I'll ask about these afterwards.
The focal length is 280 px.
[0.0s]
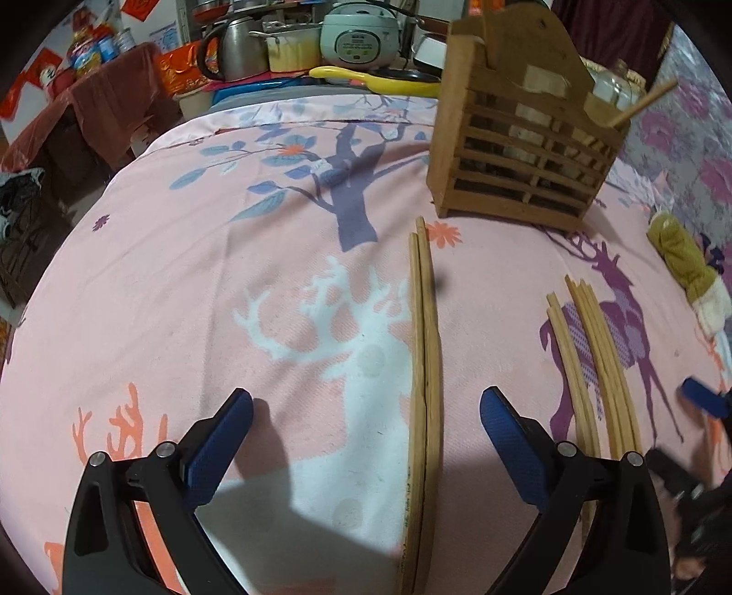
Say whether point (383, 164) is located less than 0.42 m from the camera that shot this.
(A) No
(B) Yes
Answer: B
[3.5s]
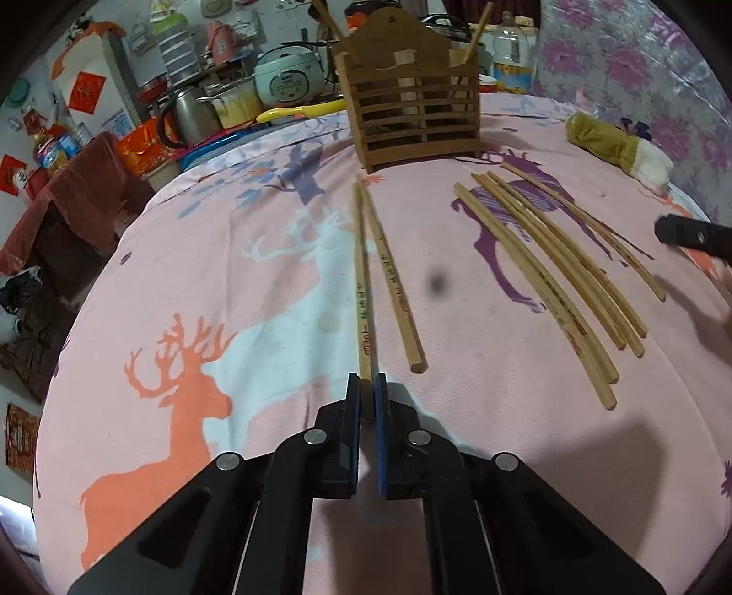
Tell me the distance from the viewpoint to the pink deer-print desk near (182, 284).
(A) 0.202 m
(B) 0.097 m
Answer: A
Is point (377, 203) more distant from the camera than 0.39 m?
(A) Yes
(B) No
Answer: B
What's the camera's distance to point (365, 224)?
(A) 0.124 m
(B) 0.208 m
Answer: B
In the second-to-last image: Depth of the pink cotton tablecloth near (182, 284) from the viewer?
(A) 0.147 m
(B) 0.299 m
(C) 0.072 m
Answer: A
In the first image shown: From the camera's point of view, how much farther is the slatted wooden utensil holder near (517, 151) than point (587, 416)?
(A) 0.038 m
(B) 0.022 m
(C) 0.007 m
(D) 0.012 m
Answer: A
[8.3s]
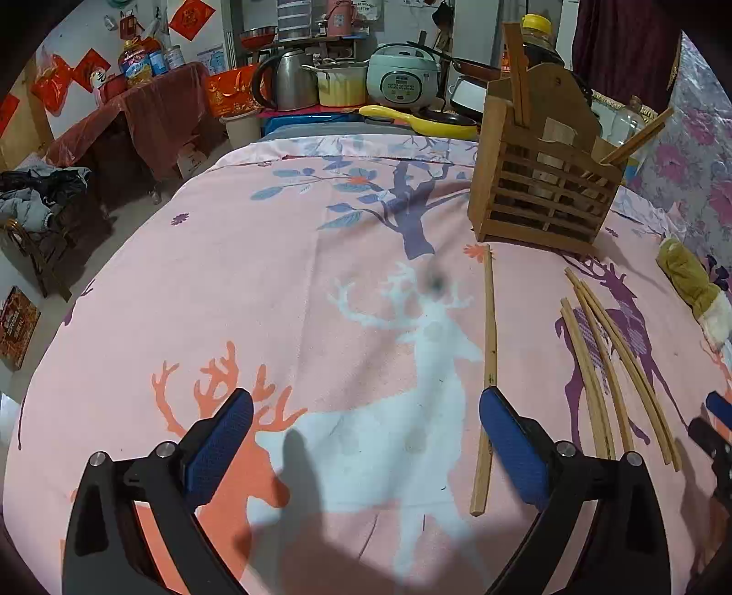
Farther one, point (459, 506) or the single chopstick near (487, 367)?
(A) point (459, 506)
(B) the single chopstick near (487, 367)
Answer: B
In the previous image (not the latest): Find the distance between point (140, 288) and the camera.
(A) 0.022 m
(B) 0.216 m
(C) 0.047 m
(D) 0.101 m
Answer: B
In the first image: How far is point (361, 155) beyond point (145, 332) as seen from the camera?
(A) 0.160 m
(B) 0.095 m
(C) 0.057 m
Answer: B
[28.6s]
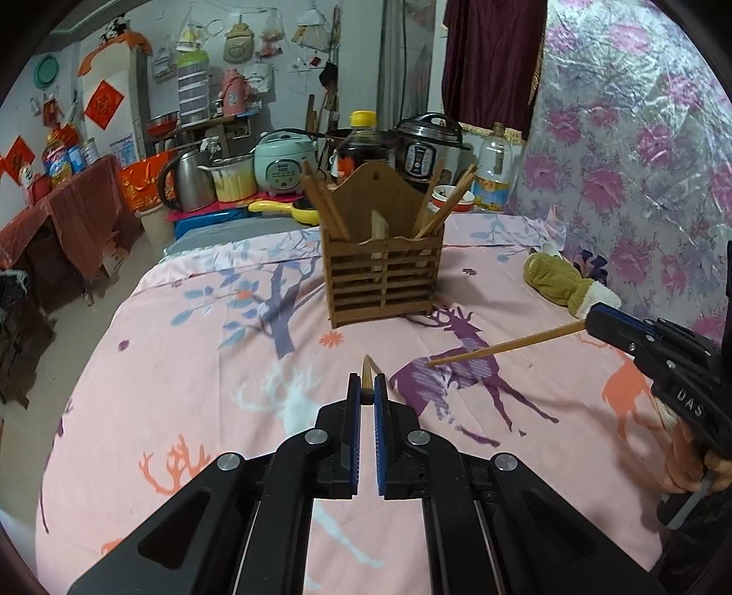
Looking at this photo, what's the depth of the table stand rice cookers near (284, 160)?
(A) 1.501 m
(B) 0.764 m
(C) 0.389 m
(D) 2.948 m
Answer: B
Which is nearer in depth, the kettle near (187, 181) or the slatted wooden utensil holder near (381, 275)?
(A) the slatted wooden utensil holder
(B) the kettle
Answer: A
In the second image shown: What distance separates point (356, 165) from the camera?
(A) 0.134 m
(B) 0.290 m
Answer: B
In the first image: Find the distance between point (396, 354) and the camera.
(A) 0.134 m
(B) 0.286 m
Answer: A
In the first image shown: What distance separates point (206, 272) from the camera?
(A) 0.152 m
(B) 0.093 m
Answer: A
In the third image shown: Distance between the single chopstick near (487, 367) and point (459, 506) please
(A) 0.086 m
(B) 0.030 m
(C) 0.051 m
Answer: A
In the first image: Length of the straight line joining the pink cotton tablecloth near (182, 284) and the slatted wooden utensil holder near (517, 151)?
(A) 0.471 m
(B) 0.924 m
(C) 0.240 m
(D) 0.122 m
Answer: C
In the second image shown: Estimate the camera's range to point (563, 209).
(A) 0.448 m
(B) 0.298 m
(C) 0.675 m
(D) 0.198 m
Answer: D
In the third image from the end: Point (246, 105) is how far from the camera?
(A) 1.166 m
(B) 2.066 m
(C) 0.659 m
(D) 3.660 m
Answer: C
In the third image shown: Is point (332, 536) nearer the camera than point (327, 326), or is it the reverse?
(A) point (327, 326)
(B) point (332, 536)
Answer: B
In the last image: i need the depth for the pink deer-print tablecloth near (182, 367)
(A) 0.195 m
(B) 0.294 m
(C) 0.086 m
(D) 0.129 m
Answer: B
